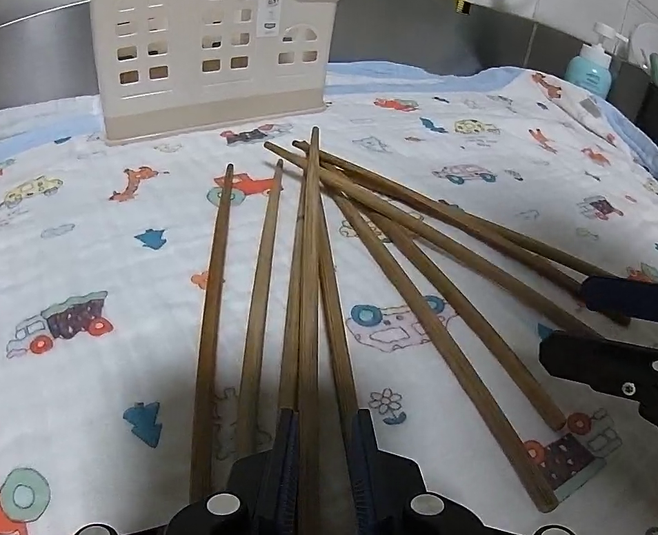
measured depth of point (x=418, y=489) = 8.0 centimetres
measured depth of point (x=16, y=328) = 15.6 centimetres
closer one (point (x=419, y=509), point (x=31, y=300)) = point (x=419, y=509)
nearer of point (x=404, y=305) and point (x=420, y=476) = point (x=420, y=476)
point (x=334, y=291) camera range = 19.1 centimetres
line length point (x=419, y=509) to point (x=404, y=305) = 12.7 centimetres
